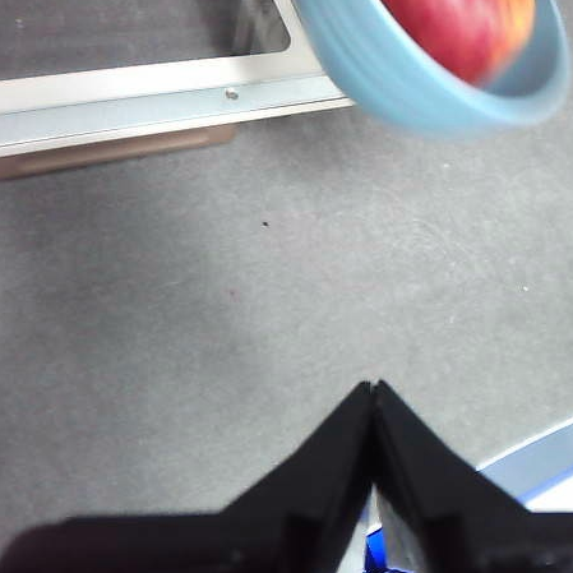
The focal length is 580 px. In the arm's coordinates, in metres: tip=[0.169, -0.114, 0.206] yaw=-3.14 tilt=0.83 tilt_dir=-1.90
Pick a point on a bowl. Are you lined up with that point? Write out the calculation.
Bowl: pixel (426, 83)
Spot straight below the gripper: (242, 490)
Error right in the image ≈ 0.033 m
Error up in the image ≈ 0.133 m
Image right, in the arm's axes = (cos(yaw), sin(yaw)) = (cos(-3.14), sin(-3.14)) = (-1.000, -0.002)
Image up, in the arm's axes = (-sin(yaw), cos(yaw)) = (0.002, -1.000)
Move = error right × image right + error up × image up = 0.033 × (-1.000, -0.002) + 0.133 × (0.002, -1.000) = (-0.033, -0.133) m
Goal = tip + move = (0.169, -0.114) + (-0.033, -0.133) = (0.136, -0.247) m
Length of the move = √((-0.033)² + (-0.133)²) = 0.137 m
Lined up (within 0.02 m)? 0.137 ≥ 0.02, so no
